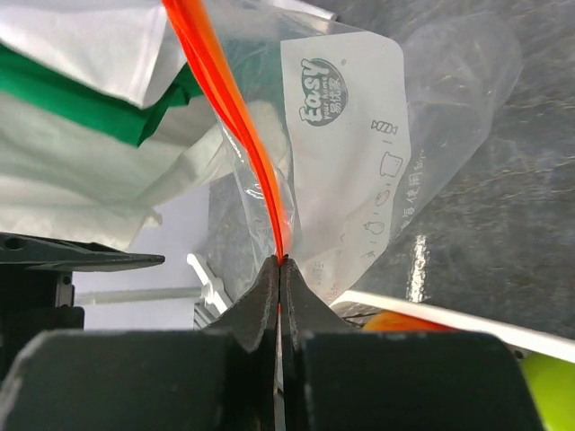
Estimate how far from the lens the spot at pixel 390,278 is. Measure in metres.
Its depth is about 0.374 m.
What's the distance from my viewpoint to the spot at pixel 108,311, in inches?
Around 34.4 in.
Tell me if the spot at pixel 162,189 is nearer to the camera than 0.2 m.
nope
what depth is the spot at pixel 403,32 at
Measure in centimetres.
Looks like 36.3 cm.
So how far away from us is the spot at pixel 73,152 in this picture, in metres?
The camera is 0.478 m from the spot at pixel 73,152.
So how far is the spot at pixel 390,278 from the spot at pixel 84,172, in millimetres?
About 420 mm.
